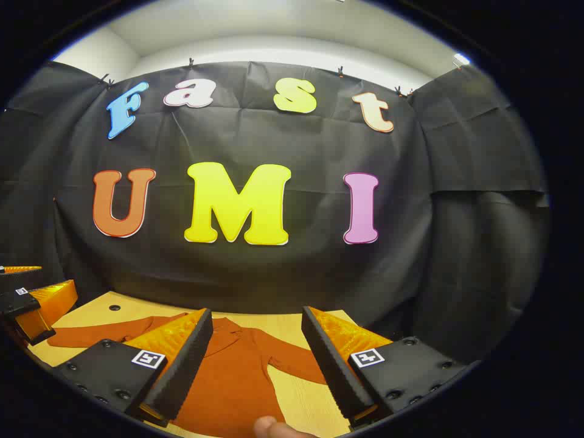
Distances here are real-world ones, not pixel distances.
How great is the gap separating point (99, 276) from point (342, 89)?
64.92 inches

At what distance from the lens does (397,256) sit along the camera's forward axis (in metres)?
0.796

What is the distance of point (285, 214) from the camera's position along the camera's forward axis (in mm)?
679

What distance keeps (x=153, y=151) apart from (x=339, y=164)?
0.736 metres

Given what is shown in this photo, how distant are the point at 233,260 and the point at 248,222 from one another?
15.8cm

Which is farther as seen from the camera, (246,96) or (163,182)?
(246,96)

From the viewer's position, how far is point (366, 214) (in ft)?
2.488

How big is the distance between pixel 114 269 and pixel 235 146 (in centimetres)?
76.4

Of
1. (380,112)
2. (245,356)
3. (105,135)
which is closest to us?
(245,356)

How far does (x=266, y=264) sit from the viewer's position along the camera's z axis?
0.667 meters

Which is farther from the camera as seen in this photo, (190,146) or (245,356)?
(190,146)

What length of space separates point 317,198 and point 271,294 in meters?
0.450

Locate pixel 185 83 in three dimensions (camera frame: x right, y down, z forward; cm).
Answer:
(-45.8, -74.4, 60.5)

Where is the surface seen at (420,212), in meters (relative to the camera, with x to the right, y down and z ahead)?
(0.642, -0.043, 0.820)

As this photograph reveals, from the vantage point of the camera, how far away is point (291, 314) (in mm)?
735

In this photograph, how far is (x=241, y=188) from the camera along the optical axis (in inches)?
25.71

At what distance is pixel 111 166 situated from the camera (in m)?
0.510

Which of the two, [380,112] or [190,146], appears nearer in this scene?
[190,146]

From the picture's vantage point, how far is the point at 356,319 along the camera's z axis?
786 millimetres

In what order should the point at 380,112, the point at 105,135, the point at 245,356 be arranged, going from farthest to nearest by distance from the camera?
the point at 380,112, the point at 105,135, the point at 245,356

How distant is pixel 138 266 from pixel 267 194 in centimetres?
59.0

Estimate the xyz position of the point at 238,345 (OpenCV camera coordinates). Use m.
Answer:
(-0.141, 0.426, 0.451)

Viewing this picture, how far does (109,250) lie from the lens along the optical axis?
20.18 inches
